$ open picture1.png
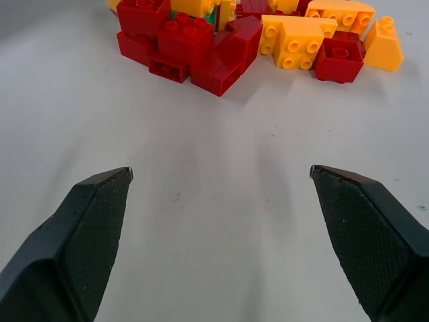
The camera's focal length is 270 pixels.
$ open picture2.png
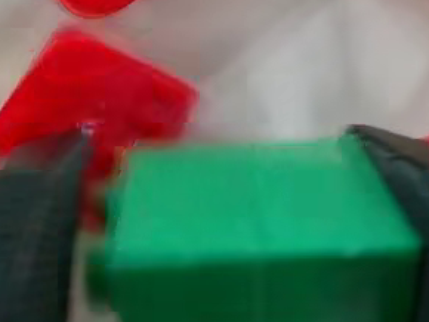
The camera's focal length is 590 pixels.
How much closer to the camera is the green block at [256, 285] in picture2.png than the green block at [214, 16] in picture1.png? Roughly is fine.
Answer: 14 centimetres.
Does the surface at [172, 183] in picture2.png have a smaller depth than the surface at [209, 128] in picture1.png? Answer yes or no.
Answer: Yes.
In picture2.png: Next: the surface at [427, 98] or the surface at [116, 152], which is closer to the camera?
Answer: The surface at [116, 152].
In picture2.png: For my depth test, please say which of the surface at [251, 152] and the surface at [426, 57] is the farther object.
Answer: The surface at [426, 57].
